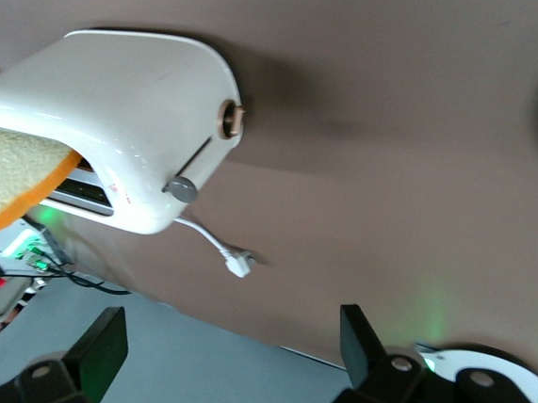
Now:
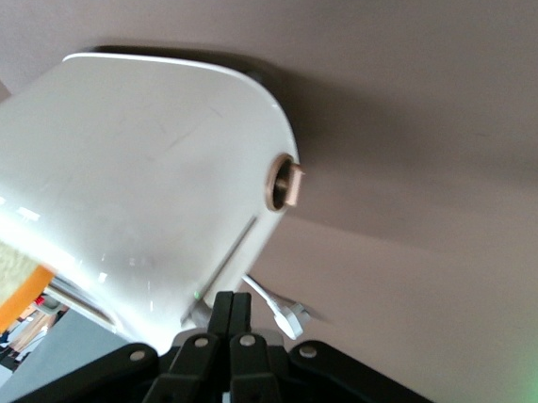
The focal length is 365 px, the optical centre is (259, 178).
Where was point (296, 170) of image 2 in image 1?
[238, 110]
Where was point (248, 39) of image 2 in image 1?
[207, 21]
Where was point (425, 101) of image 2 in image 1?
[317, 62]
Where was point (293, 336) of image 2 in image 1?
[242, 275]
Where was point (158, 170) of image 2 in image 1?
[150, 93]
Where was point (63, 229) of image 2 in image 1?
[92, 120]
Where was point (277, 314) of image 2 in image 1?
[228, 259]
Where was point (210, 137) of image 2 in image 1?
[182, 78]
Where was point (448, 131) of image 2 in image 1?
[333, 82]
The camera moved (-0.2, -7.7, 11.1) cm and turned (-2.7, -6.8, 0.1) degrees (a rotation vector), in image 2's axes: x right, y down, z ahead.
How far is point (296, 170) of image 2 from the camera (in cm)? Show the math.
In image 1: (238, 110)
Lens distortion: small
Corrected for the turn = (238, 110) rotated by (2.7, 6.8, -0.1) degrees = (281, 92)
Disparity in y = 92 - 170 = -78 px
Pixels from centre = 92 - 178 = -86 px
Depth = (focal length * move down - pixels from centre * move ahead) / disparity = (365 * (-7.7) - (-86) * 11.1) / (-78) = (-2810.5 - (-954.6)) / (-78) = -1855.9 / (-78) = 23.8 cm
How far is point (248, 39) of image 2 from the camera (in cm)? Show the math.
In image 1: (207, 21)
Lens distortion: small
Corrected for the turn = (207, 21) rotated by (2.7, 6.8, -0.1) degrees = (250, 2)
Disparity in y = 2 - 39 = -37 px
Pixels from centre = 2 - 178 = -176 px
Depth = (focal length * move down - pixels from centre * move ahead) / disparity = (365 * (-7.7) - (-176) * 11.1) / (-37) = (-2810.5 - (-1953.6)) / (-37) = -856.9 / (-37) = 23.2 cm
